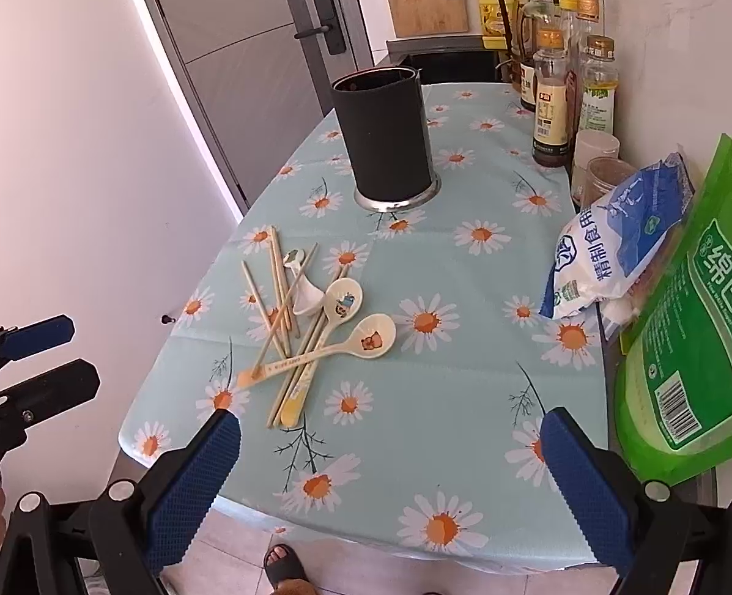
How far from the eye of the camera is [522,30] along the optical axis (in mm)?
497

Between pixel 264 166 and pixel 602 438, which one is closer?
pixel 602 438

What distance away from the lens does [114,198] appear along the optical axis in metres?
1.268

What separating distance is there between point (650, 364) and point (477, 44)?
1221mm

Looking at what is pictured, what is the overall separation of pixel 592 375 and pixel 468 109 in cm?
57.7

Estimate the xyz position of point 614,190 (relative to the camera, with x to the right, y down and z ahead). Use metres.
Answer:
(0.221, -0.099, 0.273)

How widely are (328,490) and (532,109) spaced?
2.280 ft

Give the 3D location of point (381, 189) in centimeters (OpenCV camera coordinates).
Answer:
(1.8, -13.5, 45.7)

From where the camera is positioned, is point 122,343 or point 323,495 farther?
point 122,343

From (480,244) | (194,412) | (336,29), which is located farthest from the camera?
(336,29)

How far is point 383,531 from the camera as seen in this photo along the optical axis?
9.04 inches

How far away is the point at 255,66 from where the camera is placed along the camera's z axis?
1.313 meters

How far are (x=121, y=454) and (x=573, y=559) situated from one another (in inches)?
68.11

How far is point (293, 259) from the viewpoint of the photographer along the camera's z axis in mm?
443

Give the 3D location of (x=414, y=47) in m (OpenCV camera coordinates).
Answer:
(0.153, -0.868, 1.084)

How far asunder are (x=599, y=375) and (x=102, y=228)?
64.19 inches

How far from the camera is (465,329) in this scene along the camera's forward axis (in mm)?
327

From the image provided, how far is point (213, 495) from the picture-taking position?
0.089 meters

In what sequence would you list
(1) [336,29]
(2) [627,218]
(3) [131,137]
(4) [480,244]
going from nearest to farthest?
(2) [627,218] → (4) [480,244] → (1) [336,29] → (3) [131,137]

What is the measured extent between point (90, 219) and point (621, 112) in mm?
1637

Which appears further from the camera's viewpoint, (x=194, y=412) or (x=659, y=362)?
(x=194, y=412)

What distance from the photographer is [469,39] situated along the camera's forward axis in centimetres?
101.0

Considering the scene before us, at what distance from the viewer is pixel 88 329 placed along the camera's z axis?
3.915 ft
